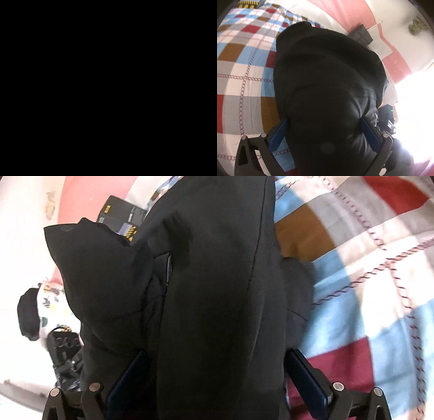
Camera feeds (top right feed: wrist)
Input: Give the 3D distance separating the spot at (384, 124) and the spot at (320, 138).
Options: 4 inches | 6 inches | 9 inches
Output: 9 inches
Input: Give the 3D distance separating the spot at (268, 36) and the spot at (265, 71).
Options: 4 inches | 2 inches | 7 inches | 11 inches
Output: 7 inches
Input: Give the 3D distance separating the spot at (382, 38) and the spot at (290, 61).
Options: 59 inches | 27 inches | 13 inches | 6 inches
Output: 59 inches
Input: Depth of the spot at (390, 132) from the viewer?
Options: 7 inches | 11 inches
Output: 7 inches
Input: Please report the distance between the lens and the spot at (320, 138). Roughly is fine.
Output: 3 inches
